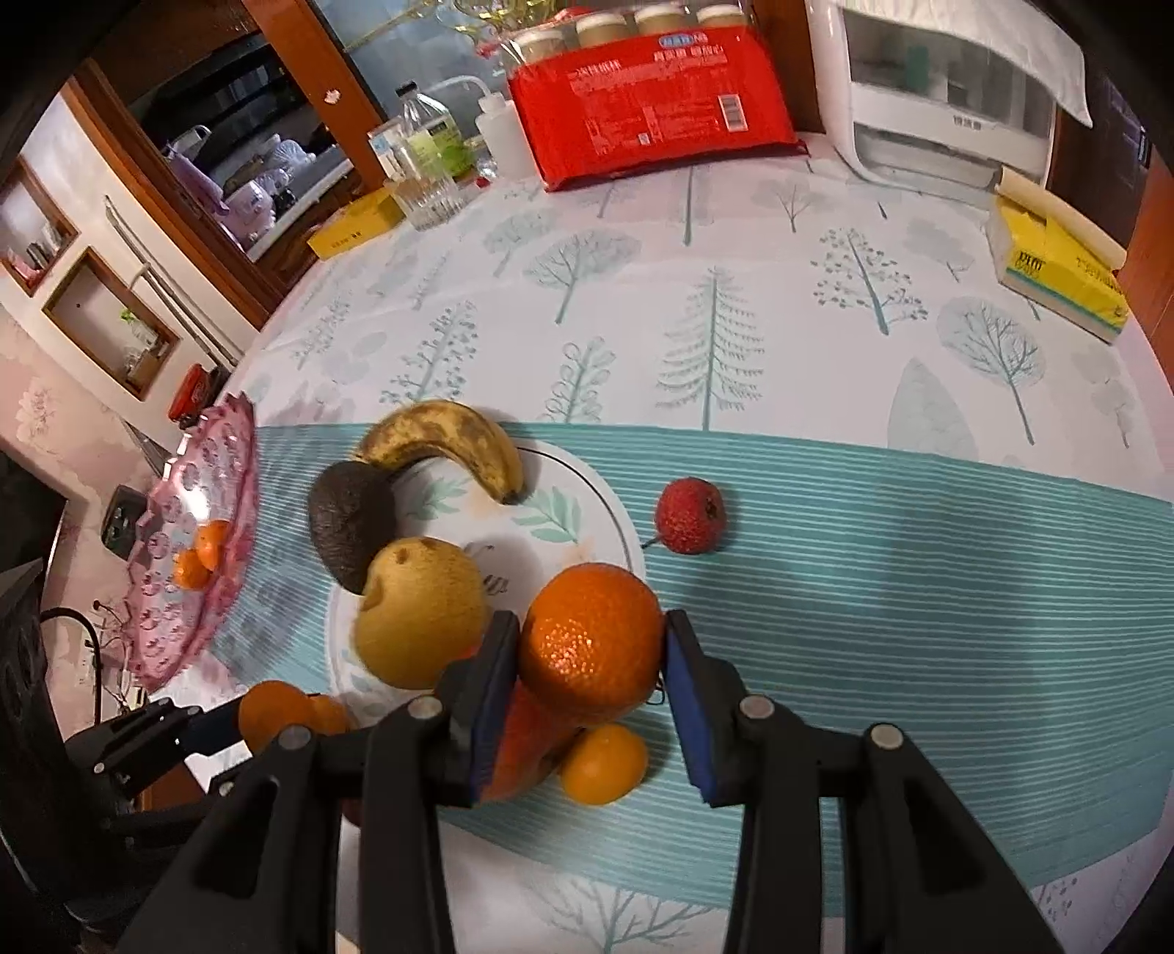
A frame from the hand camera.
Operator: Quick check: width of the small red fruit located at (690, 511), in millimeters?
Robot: Approx. 31 mm.
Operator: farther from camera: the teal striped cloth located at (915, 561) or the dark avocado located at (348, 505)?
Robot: The dark avocado.
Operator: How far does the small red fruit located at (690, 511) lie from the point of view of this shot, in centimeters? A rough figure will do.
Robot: Approx. 18 cm.
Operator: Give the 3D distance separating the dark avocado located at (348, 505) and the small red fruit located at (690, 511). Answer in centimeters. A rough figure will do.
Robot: Approx. 18 cm.
